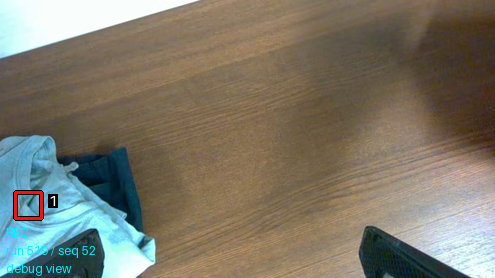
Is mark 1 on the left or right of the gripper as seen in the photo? left
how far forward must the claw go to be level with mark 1 0.174 metres
